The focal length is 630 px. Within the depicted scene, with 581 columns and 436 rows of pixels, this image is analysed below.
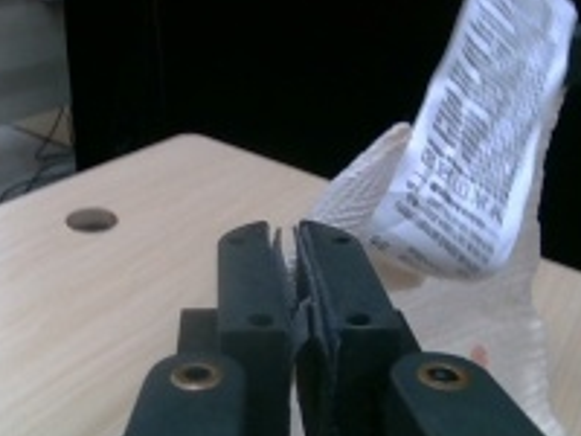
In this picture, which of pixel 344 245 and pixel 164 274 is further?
pixel 164 274

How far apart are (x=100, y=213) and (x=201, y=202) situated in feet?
0.35

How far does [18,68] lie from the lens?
1.77 meters

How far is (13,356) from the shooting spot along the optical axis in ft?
1.36

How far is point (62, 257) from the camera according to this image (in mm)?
526

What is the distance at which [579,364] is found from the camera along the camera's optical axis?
494 mm

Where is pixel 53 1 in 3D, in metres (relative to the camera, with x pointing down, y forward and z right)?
(-0.640, 1.813, -0.701)

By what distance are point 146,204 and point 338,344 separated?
0.57 meters

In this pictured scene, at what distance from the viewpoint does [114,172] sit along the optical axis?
0.68 m

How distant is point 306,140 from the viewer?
1.33 m

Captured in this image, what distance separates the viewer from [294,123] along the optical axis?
1.33 metres

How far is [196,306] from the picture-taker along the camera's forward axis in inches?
19.45

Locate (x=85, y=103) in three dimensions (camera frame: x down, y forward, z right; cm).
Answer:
(-27.7, 148.7, -49.6)

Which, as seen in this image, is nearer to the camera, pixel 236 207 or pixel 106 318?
pixel 106 318

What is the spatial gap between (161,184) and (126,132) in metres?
0.93

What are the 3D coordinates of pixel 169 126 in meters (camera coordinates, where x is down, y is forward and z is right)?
(-0.217, 1.483, -0.289)

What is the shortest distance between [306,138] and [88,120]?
55.9 centimetres

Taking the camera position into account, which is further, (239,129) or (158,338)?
(239,129)

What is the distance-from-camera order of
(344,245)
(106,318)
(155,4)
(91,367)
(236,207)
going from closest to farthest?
(344,245), (91,367), (106,318), (236,207), (155,4)

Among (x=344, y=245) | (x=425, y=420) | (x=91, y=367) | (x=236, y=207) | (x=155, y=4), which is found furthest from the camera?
(x=155, y=4)

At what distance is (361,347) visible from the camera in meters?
0.08

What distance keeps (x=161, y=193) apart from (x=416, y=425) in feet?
2.00
